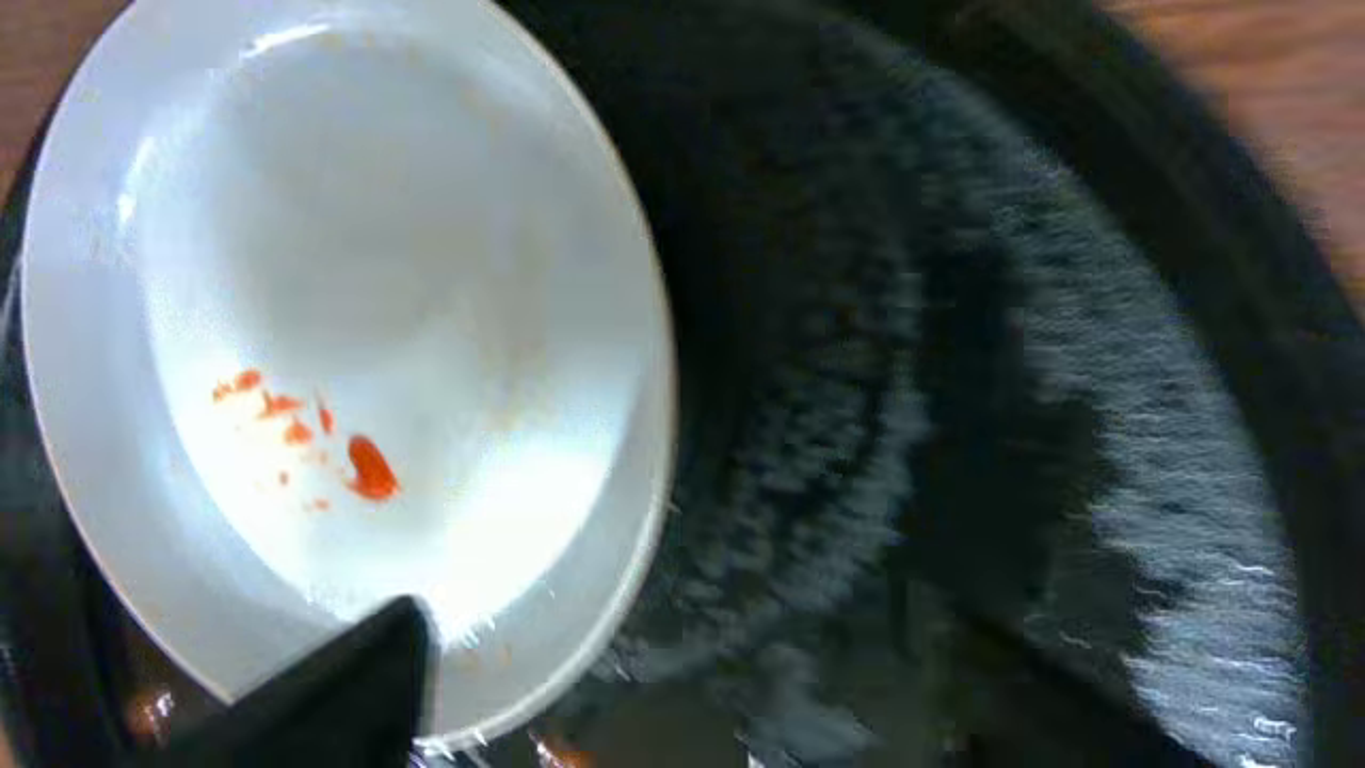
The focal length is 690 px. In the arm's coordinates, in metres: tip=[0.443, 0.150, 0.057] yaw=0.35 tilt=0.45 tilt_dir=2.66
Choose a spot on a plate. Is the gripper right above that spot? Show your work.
Plate: pixel (365, 321)
Going straight down, the gripper lands at: (761, 517)
Error right in the image ~ -0.101 m
Error up in the image ~ 0.042 m
Image right, in the arm's axes = (cos(yaw), sin(yaw)) = (cos(0.35), sin(0.35)) = (0.939, 0.343)
Image up, in the arm's axes = (-sin(yaw), cos(yaw)) = (-0.343, 0.939)
Move = error right * image right + error up * image up = -0.101 * (0.939, 0.343) + 0.042 * (-0.343, 0.939) = (-0.109, 0.005) m
Target = tip + move = (0.443, 0.150) + (-0.109, 0.005) = (0.334, 0.155) m
Distance to move = sqrt((-0.109)**2 + 0.005**2) = 0.109 m
Lined up (within 0.02 m)? 0.109 >= 0.02, so no
